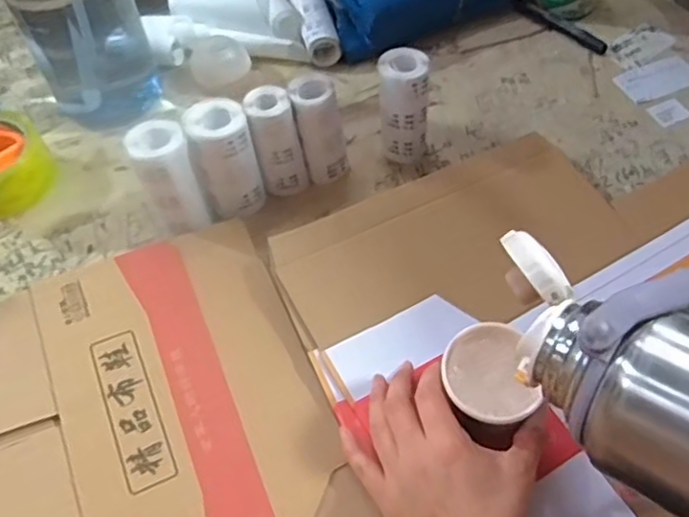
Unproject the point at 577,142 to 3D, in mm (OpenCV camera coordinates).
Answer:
(239, -118, 639)

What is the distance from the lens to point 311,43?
0.73 meters

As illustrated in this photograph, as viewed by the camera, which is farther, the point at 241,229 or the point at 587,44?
the point at 587,44

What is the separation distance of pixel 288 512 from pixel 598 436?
0.735 ft

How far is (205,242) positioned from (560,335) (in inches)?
13.21

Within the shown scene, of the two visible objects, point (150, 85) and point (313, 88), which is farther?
point (150, 85)

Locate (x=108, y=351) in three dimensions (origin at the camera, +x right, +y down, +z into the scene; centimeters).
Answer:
(-17.9, 7.2, 50.9)

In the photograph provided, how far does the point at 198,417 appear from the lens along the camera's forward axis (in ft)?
1.56

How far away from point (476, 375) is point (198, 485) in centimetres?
20.5

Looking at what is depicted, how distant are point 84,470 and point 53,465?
2.3 centimetres

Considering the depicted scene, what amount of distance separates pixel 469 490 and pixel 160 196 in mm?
339

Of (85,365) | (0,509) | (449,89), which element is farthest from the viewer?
(449,89)

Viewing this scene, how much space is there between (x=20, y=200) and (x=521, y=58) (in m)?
0.55

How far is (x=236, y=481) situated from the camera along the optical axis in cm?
44.7

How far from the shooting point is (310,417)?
47.0 cm

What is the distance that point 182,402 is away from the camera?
0.48 meters

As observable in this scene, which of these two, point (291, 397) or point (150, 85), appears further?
point (150, 85)

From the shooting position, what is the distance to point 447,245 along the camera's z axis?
555mm

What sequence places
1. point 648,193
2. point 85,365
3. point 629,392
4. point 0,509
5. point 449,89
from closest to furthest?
point 629,392
point 0,509
point 85,365
point 648,193
point 449,89

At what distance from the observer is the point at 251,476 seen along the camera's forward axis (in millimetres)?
448

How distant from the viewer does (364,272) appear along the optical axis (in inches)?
20.84

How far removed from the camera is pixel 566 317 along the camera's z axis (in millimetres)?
334

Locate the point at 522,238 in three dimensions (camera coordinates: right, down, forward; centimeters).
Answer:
(10.2, -1.1, 35.5)
